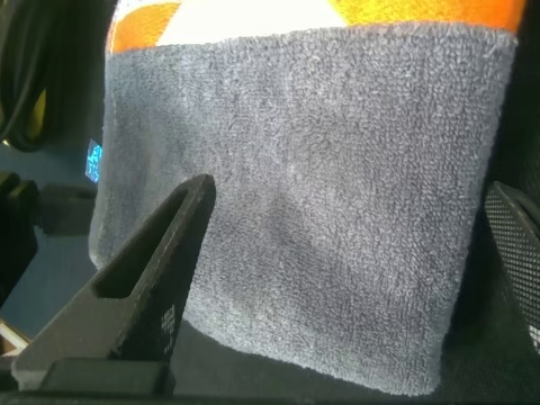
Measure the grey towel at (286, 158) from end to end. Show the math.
Physical size ≈ 13.2 cm
Endpoints: (243, 350), (316, 30)
Apparent size = √((316 - 243)² + (350 - 30)²) = 328 px
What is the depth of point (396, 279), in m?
0.127
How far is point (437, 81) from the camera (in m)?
0.107
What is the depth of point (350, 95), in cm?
11.9
